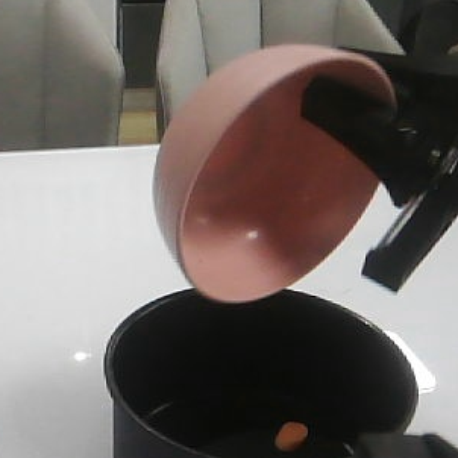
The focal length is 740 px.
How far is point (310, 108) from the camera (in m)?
0.355
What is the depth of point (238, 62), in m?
0.318
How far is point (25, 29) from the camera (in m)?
1.281
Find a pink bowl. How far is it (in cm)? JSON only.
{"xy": [258, 191], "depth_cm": 39.3}
